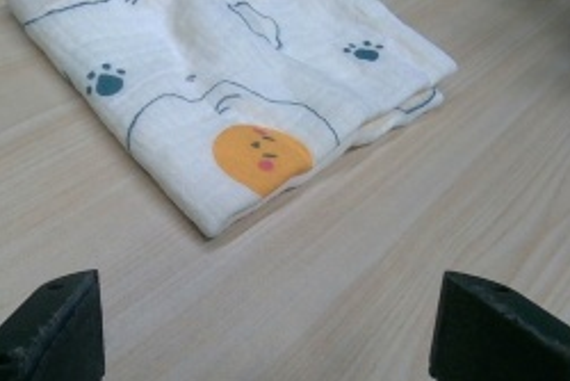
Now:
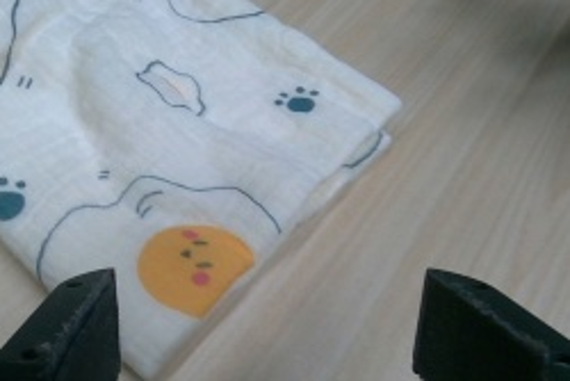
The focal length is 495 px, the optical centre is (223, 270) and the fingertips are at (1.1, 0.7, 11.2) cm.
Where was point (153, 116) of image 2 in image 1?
[239, 36]
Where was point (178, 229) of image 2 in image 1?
[251, 126]
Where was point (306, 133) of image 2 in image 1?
[369, 77]
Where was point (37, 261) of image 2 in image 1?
[129, 128]
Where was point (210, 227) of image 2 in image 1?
[278, 130]
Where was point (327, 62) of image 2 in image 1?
[393, 23]
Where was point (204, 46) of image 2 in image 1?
out of view
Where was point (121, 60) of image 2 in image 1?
out of view
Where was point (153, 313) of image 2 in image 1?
[223, 181]
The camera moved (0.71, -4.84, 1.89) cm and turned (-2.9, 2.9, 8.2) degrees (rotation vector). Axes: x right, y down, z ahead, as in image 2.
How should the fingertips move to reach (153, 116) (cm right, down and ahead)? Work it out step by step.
Match in image 1: (239, 36)
Lens distortion: small
Corrected for the turn = (239, 36) rotated by (2.9, -2.9, -8.2) degrees = (178, 6)
Shift in y = 6 - 116 = -110 px
Pixels from centre = 6 - 270 = -264 px
Depth = (focal length × move down - pixels from centre × move ahead) / shift = (495 × (-4.84) - (-264) × 1.89) / (-110) = (-2395.8 - (-498.96)) / (-110) = -1896.84 / (-110) = 17.2 cm
Right of the camera = (x - centre x) × depth / focal length = (153 - 223) × 17.2 / 495 = -2.4 cm
Down from the camera = (y - centre y) × depth / focal length = (116 - 270) × 17.2 / 495 = -5.4 cm
From the fingertips = (right, down, depth) - fingertips = (-2.4, -5.4, 17.2) - (1.1, 0.7, 11.2) = (-3.5, -6.1, 6.0) cm
Between the fingers? no
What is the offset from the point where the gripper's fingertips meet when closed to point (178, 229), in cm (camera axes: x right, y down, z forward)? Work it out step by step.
Match in image 1: (251, 126)
Lens distortion: small
Corrected for the turn = (251, 126) rotated by (2.9, -2.9, -8.2) degrees = (203, 98)
Shift in y = 98 - 229 = -131 px
Pixels from centre = 98 - 270 = -172 px
Depth = (focal length × move down - pixels from centre × move ahead) / shift = (495 × (-4.84) - (-172) × 1.89) / (-131) = (-2395.8 - (-325.08)) / (-131) = -2070.72 / (-131) = 15.8 cm
Right of the camera = (x - centre x) × depth / focal length = (178 - 223) × 15.8 / 495 = -1.4 cm
Down from the camera = (y - centre y) × depth / focal length = (229 - 270) × 15.8 / 495 = -1.3 cm
From the fingertips = (right, down, depth) - fingertips = (-1.4, -1.3, 15.8) - (1.1, 0.7, 11.2) = (-2.5, -2.0, 4.6) cm
Between the fingers? no
